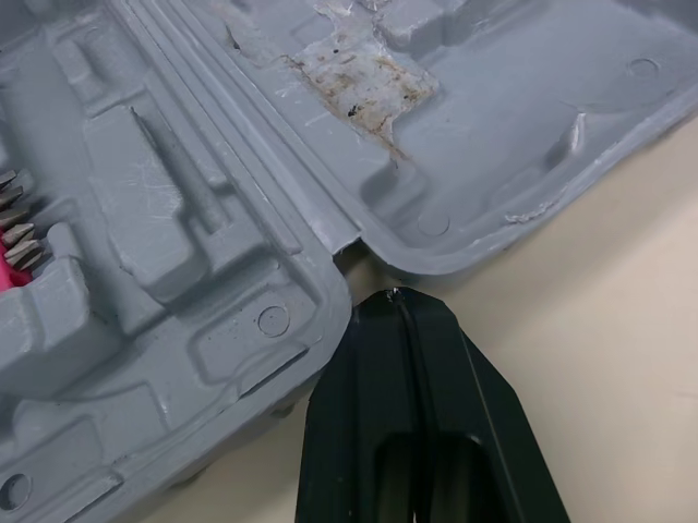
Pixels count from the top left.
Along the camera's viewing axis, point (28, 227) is 11.6 cm out.
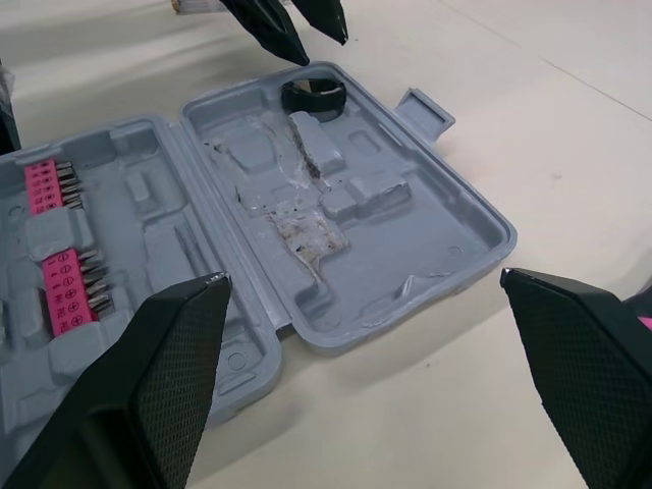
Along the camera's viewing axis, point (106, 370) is 6.1 cm out.
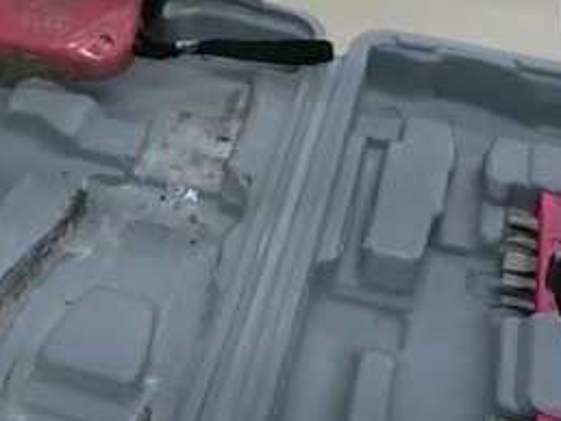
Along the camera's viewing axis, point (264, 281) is 23.1 cm out.
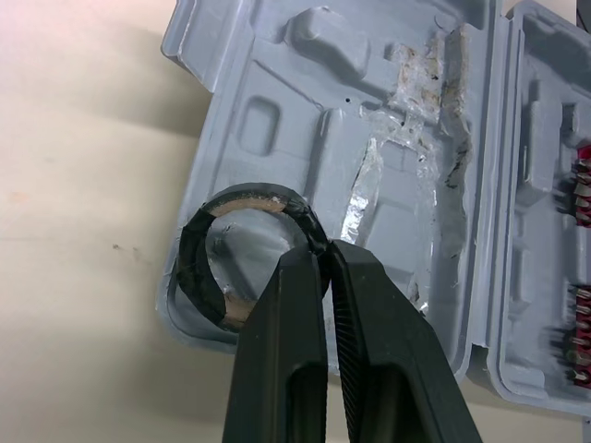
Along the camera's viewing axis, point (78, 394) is 12.1 cm out.
